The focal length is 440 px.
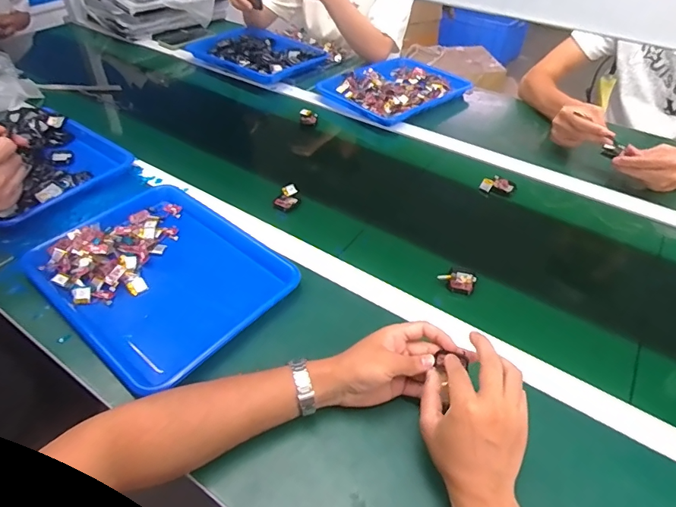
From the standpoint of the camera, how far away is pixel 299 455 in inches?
17.81

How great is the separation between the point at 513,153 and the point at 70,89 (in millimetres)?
977

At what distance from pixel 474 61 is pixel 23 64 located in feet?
6.311

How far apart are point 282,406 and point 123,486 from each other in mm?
156

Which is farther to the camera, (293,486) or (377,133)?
(377,133)

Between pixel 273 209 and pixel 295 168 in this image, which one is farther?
pixel 295 168

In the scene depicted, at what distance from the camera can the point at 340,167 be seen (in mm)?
1469

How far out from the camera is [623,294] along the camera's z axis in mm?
1123

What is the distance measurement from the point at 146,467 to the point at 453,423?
0.277m

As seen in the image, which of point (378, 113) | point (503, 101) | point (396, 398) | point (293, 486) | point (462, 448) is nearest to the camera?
point (462, 448)

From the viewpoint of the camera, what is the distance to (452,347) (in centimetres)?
46.7

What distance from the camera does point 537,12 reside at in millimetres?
351

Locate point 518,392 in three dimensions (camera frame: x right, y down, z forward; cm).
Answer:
(16.3, 12.6, 40.3)

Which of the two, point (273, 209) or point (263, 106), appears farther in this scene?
point (263, 106)

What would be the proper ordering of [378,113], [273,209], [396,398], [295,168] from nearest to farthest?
[396,398] < [273,209] < [378,113] < [295,168]

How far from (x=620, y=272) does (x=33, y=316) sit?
4.025 feet

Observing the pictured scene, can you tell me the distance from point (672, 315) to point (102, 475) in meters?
1.194

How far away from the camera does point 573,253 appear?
1073mm

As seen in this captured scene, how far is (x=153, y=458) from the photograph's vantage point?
398 mm

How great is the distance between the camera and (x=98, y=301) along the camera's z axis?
583mm

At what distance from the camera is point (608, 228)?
34.53 inches

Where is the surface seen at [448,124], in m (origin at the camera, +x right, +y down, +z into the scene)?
(0.243, -0.283, 0.979)

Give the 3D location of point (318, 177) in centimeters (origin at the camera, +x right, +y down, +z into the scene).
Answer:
(-6.6, -25.8, 150.5)
